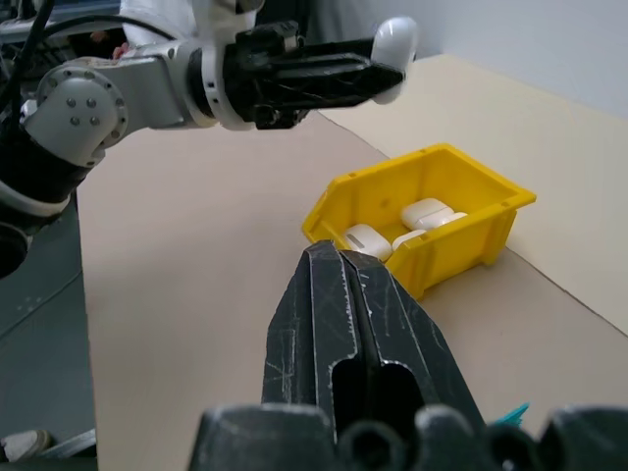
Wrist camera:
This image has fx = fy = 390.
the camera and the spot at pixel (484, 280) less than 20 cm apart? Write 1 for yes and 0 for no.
0
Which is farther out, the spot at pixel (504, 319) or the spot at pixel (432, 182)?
The spot at pixel (432, 182) is the farther one.
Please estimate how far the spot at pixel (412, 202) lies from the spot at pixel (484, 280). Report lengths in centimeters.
Around 11.1 cm.
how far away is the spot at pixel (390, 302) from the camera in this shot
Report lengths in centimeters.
Its depth is about 7.0 cm.
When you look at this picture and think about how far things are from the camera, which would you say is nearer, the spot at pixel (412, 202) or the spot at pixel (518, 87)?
The spot at pixel (412, 202) is the nearer one.
